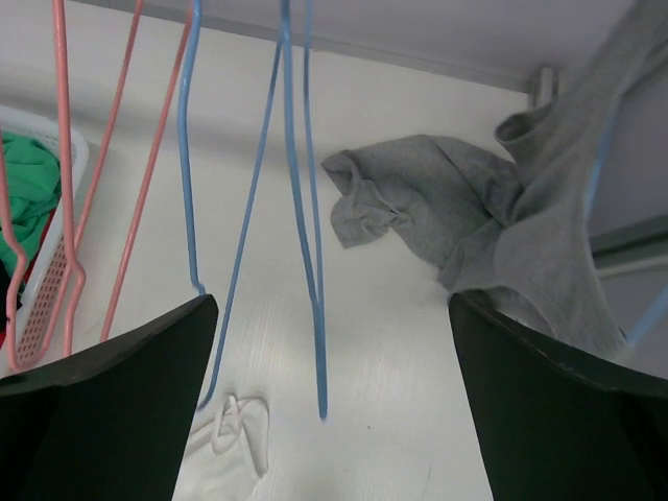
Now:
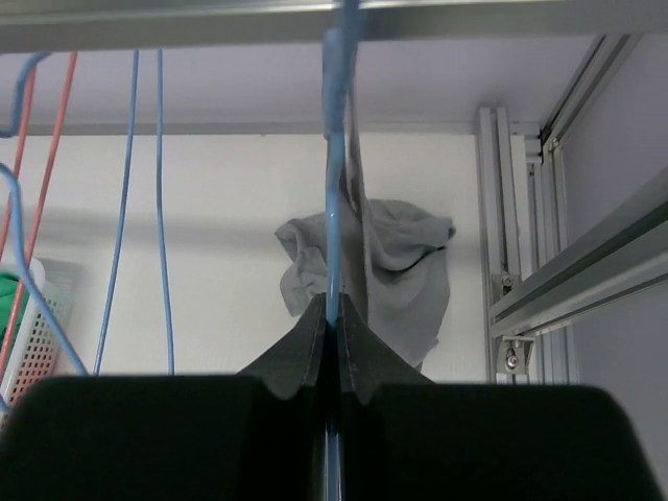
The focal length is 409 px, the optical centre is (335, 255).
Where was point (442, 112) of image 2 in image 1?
[503, 64]
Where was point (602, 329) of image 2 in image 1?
[624, 292]
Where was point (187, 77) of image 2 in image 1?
out of view
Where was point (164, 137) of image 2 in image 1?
[203, 30]
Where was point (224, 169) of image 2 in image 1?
[271, 80]
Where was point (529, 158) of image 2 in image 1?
hidden
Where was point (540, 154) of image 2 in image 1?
hidden
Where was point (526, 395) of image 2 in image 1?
on the gripper
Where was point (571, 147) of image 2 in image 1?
[614, 124]
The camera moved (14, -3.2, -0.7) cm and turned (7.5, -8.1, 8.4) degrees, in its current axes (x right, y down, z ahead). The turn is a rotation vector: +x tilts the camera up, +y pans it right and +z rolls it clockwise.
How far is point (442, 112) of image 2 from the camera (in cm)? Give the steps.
In image 1: (503, 64)
Lens distortion: small
Corrected for the turn = (503, 64) rotated by (-7.5, 8.1, -8.4) degrees = (536, 89)
Disparity in x = 536 - 442 = 94 px
Pixels from centre = 536 - 335 = 201 px
Depth = (focal length · move right - pixels from centre · move ahead) / disparity = (409 · 14 - 201 · (-0.7)) / 94 = (5726 - (-140.7)) / 94 = 5866.7 / 94 = 62.4 cm
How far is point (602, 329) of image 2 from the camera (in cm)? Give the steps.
In image 1: (624, 292)
Lens distortion: small
Corrected for the turn = (624, 292) rotated by (-7.5, 8.1, -8.4) degrees = (733, 301)
Disparity in x = 733 - 602 = 131 px
Pixels from centre = 733 - 335 = 398 px
Depth = (focal length · move right - pixels from centre · move ahead) / disparity = (409 · 14 - 398 · (-0.7)) / 131 = (5726 - (-278.6)) / 131 = 6004.6 / 131 = 45.8 cm
